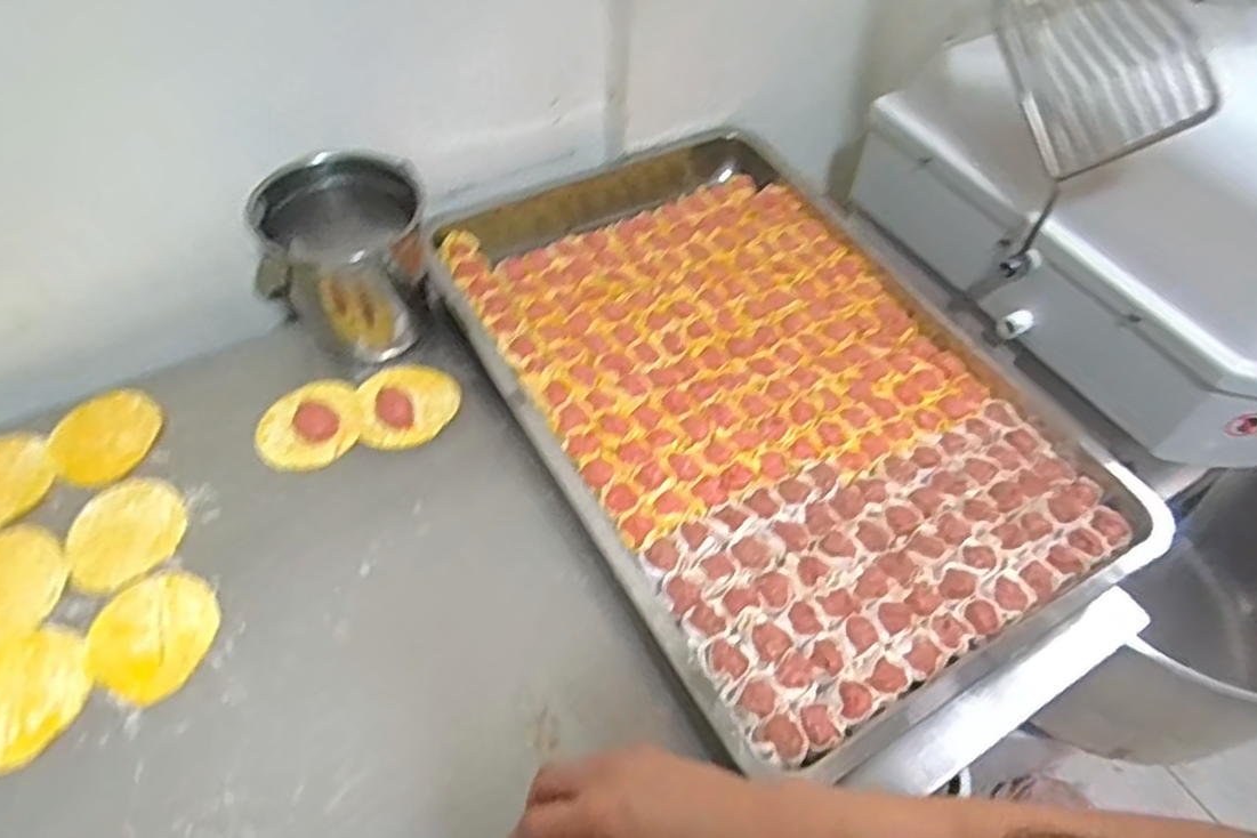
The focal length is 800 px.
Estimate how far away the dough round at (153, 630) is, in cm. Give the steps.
Edges: (199, 576), (108, 690)
Physical span ~ 10.1 cm
Span in the image = sqrt((199 - 108)**2 + (690 - 576)**2) = 146 px
Depth = focal length * physical span / span in the image = 800 * 10.1 / 146 = 55.3 cm
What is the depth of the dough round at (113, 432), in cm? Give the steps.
Edges: (54, 463), (162, 410)
Physical span ~ 9.7 cm
Span in the image = sqrt((162 - 54)**2 + (463 - 410)**2) = 120 px
Depth = focal length * physical span / span in the image = 800 * 9.7 / 120 = 64.7 cm
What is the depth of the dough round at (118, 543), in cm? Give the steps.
Edges: (68, 565), (184, 498)
Physical span ~ 10.0 cm
Span in the image = sqrt((184 - 68)**2 + (565 - 498)**2) = 134 px
Depth = focal length * physical span / span in the image = 800 * 10.0 / 134 = 59.7 cm
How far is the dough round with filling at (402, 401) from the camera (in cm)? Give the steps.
Edges: (355, 398), (462, 398)
Physical span ~ 9.1 cm
Span in the image = 462 - 355 = 107 px
Depth = focal length * physical span / span in the image = 800 * 9.1 / 107 = 68.0 cm
